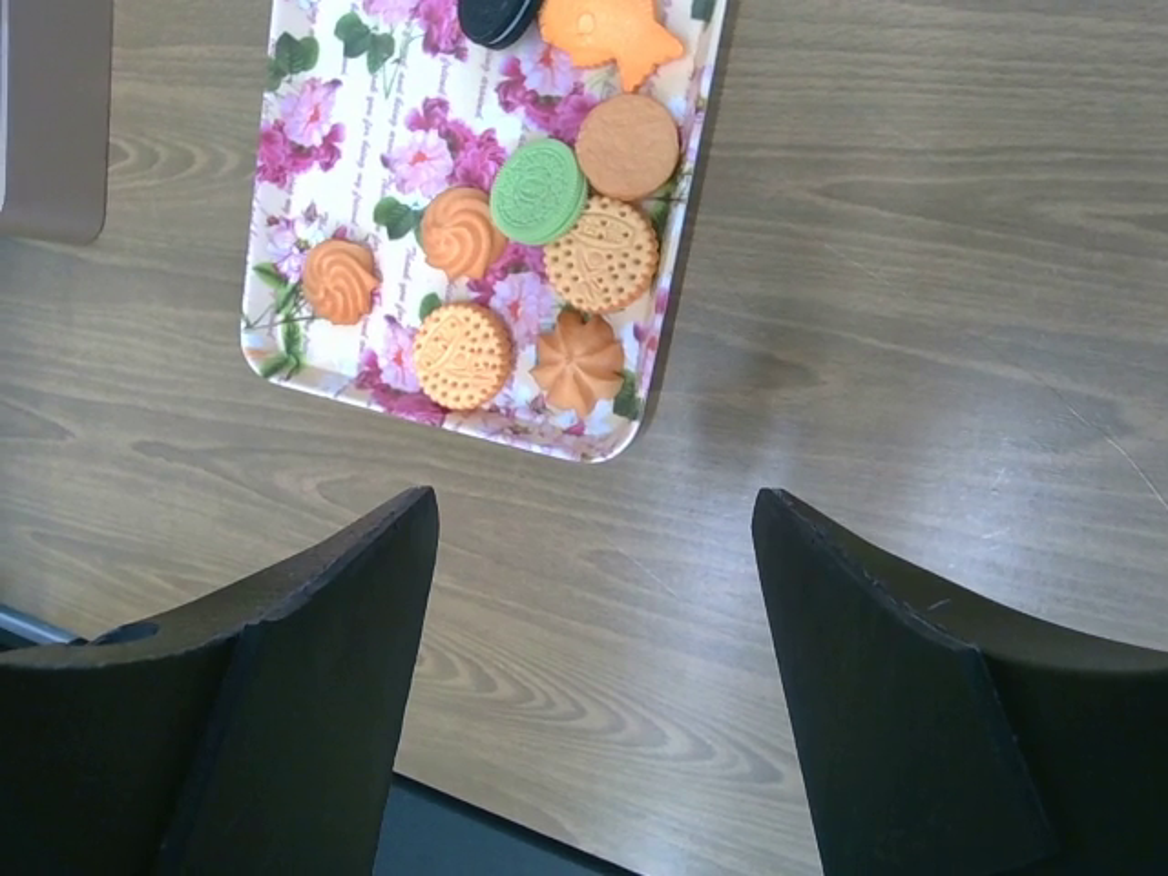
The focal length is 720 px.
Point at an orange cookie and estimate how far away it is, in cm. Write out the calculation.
Position in the image: (464, 351)
Endpoints: (463, 303), (463, 409)
Size in the image = 409 − 303 = 106 px
Physical size ≈ 4.7 cm
Depth = focal length × physical size ÷ size in the image = 720 × 4.7 ÷ 106 = 31.9 cm
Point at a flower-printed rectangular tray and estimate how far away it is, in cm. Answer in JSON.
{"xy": [391, 110], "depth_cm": 32.9}
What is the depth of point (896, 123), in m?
0.263
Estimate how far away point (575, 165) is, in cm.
28.5
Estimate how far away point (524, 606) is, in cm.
33.9
